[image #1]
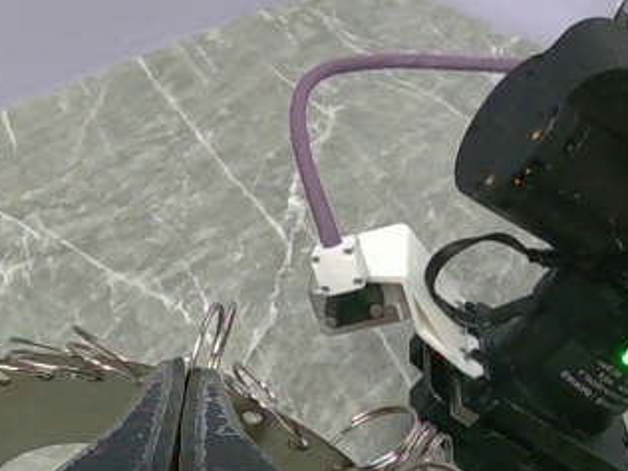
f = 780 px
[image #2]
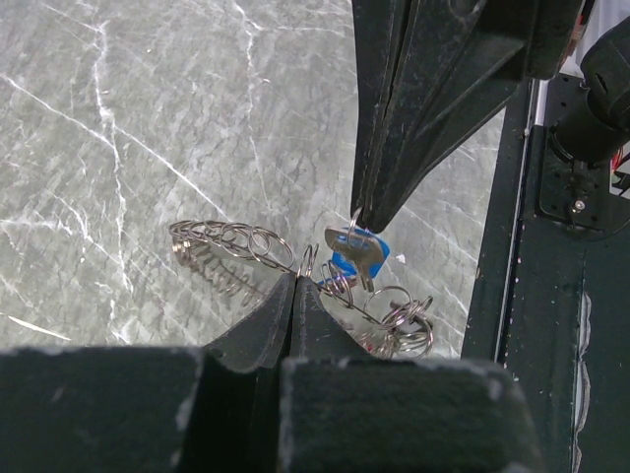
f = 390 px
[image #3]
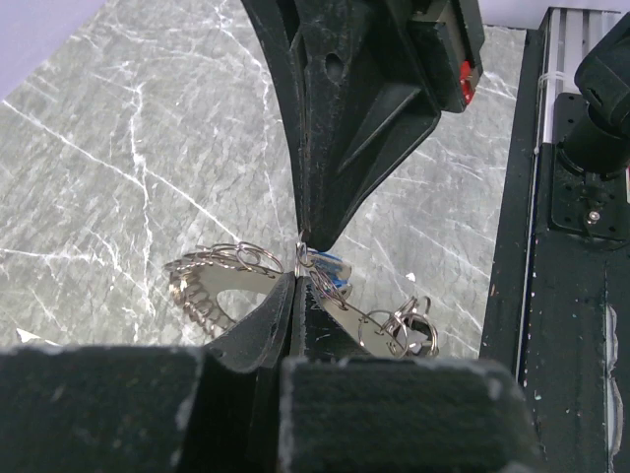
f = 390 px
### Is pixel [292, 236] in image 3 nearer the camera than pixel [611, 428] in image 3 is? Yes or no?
No.

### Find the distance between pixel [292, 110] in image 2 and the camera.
440 millimetres.

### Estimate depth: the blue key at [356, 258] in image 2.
157 millimetres.

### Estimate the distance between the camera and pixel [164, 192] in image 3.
455 millimetres.

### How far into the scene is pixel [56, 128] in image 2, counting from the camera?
422 millimetres.

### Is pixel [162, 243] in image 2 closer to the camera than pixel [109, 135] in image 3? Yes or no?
Yes.

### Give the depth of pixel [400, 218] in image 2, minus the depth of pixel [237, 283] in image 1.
-148 millimetres.

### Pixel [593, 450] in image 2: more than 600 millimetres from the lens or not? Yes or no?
No.

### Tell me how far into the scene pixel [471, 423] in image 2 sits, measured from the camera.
30 millimetres.

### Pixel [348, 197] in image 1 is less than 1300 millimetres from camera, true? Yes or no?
Yes.

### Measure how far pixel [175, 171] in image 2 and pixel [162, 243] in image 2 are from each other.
83 millimetres.

